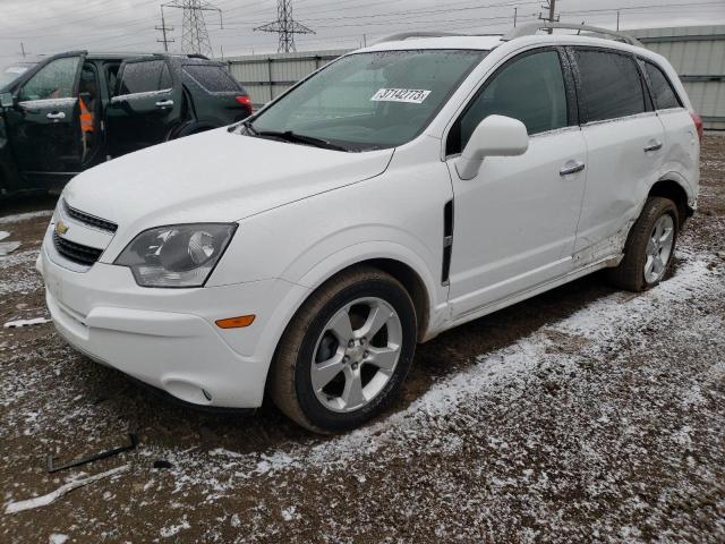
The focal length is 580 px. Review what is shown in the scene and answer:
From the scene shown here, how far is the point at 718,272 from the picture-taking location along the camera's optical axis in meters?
4.64

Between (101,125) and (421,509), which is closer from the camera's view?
(421,509)

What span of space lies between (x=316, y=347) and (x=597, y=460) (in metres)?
1.26

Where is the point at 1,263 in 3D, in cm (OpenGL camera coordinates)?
(-304, 7, -485)

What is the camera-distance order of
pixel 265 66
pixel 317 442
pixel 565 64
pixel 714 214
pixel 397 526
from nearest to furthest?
1. pixel 397 526
2. pixel 317 442
3. pixel 565 64
4. pixel 714 214
5. pixel 265 66

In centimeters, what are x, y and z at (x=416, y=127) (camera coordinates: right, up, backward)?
(25, 68, -270)

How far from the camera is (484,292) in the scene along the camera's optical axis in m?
2.97

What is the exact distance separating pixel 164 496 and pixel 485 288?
69.8 inches

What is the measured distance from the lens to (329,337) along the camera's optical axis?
244 cm

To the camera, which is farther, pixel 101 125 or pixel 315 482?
pixel 101 125

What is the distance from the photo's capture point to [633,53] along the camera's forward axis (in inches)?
152

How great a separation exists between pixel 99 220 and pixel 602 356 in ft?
8.85

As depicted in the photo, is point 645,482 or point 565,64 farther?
point 565,64

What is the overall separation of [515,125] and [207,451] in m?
1.93

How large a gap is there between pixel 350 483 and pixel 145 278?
1.11 metres

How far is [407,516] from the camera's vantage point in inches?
82.4

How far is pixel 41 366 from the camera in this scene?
10.1 ft

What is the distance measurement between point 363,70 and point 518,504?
2.43 meters

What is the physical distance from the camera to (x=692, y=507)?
7.04 feet

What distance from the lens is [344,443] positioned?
2.49 m

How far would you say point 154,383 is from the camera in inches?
87.1

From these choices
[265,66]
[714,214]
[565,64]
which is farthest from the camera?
[265,66]

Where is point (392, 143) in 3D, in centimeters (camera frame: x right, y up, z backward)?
(14, 59, -264)
